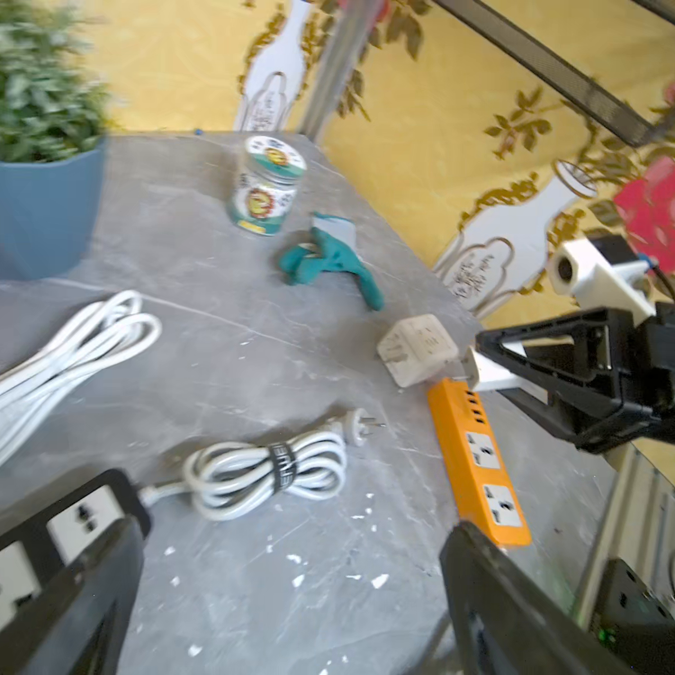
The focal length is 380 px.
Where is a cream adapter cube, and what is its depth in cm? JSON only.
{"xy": [415, 350], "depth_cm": 40.0}
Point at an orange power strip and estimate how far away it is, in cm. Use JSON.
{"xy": [486, 462], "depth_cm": 37.5}
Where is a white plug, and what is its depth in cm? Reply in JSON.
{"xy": [494, 374], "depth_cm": 24.2}
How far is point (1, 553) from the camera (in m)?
0.204
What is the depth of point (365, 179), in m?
0.729
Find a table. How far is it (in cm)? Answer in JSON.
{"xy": [258, 327], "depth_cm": 40.4}
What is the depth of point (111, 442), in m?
0.285
